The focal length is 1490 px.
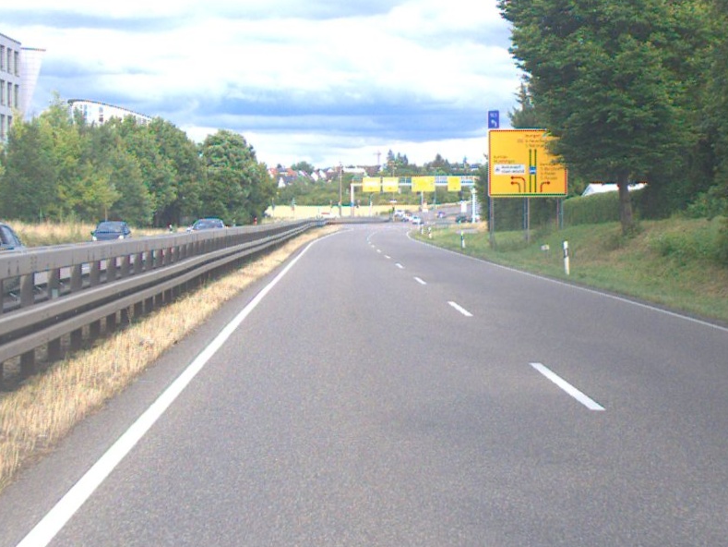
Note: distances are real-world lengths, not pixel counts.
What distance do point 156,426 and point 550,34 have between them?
43349mm

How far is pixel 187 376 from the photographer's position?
14.3m

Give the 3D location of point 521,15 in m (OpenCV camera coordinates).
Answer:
(5.62, -8.79, 52.93)

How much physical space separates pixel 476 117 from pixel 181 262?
51098 millimetres

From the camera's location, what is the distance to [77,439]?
34.0 ft

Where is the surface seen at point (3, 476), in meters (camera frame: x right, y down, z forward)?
(-2.04, 1.09, 8.48)

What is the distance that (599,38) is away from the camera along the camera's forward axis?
51743 millimetres

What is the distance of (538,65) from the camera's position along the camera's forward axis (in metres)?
54.2

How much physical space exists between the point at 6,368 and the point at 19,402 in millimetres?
1268

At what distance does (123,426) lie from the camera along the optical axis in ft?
35.8

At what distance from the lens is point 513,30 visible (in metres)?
52.5

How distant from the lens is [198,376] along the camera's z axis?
14.5m

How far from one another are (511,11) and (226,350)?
138 ft

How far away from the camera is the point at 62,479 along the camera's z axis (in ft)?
28.7

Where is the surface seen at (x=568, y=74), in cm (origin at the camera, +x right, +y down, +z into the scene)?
(740, -686, 5372)

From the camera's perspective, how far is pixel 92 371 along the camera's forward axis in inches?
541

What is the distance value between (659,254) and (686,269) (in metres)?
6.14
